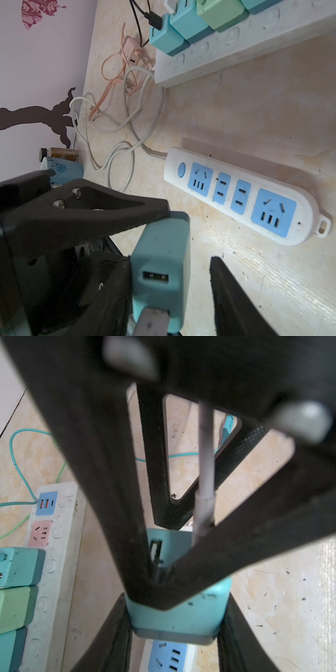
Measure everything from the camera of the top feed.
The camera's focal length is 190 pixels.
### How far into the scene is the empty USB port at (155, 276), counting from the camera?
90 mm

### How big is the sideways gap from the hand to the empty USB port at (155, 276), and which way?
5 mm left

